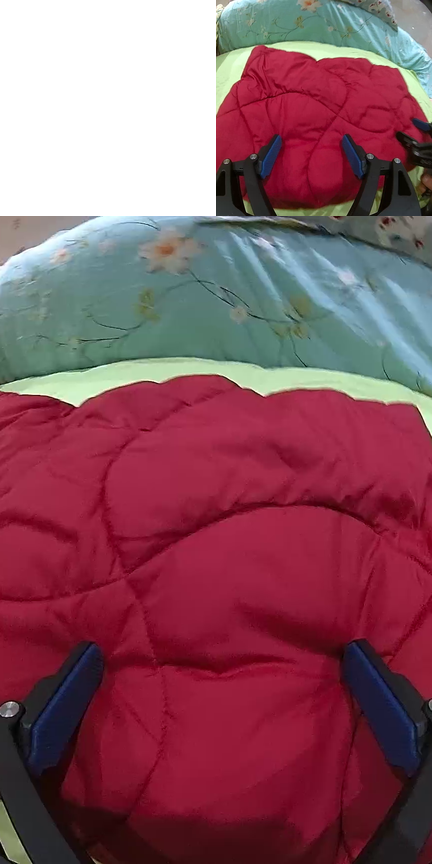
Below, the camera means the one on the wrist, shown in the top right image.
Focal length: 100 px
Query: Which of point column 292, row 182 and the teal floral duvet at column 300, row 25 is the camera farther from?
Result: the teal floral duvet at column 300, row 25
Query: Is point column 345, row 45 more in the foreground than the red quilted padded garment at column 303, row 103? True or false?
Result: false
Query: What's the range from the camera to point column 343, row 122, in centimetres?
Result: 12.5 cm
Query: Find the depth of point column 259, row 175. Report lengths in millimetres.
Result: 49 mm
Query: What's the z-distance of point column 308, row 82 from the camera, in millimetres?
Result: 146 mm
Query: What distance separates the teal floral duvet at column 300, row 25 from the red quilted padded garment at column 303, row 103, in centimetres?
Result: 46.8 cm
